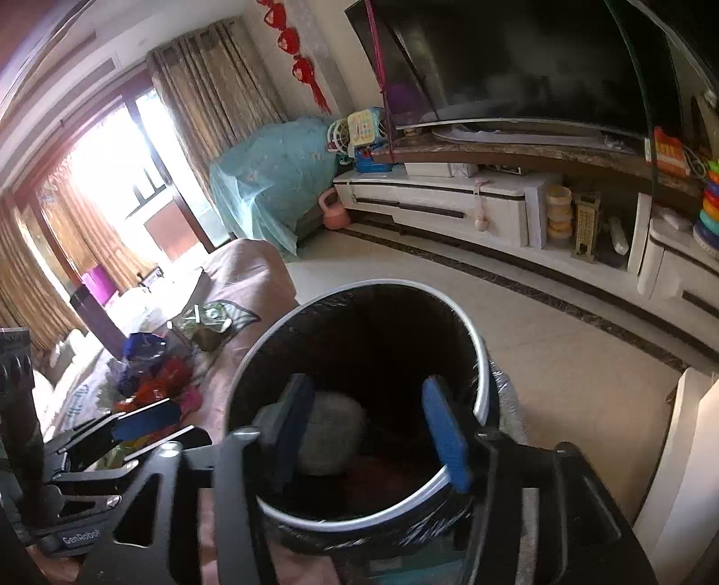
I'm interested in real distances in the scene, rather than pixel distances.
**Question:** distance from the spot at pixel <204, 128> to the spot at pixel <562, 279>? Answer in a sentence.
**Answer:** I get 2.658 m.

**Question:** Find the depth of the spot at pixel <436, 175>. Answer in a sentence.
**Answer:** The spot at pixel <436, 175> sits about 0.969 m away.

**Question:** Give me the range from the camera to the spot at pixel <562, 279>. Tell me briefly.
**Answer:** Depth: 0.751 m.

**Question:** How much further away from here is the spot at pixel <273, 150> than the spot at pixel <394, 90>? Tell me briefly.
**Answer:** by 0.524 m

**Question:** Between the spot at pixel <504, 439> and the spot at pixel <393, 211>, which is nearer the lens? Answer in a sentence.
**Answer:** It's the spot at pixel <504, 439>.

